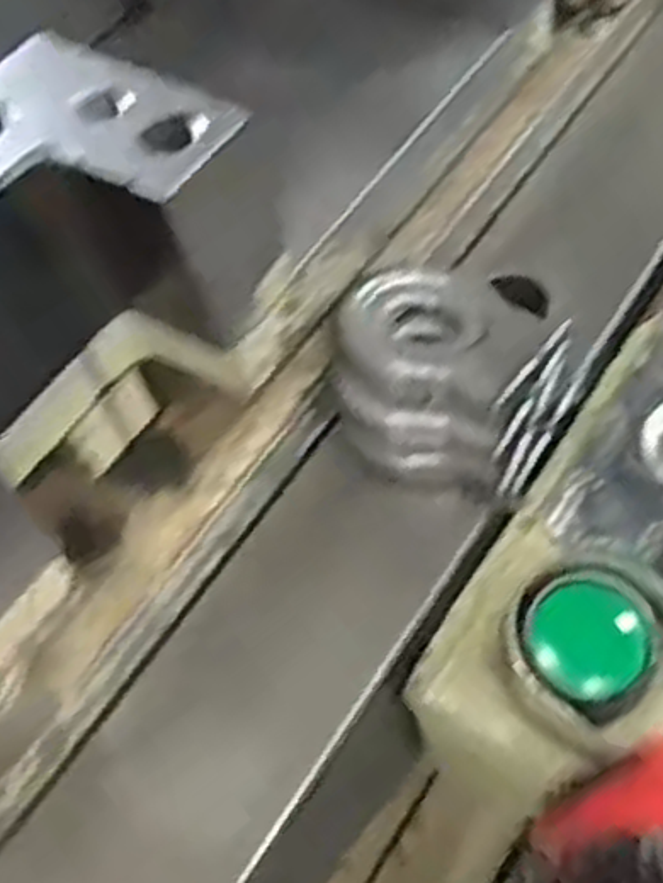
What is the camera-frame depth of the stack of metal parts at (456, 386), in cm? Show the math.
Edge pixels: (330, 380), (581, 380)
Physical size parallel to the image plane ≈ 14.6 cm
Apparent size = 581 - 330 = 251 px
Focal length ≈ 1120 px
Distance from the camera = focal length · physical size / apparent size = 1120 · 14.6 / 251 = 65.1 cm
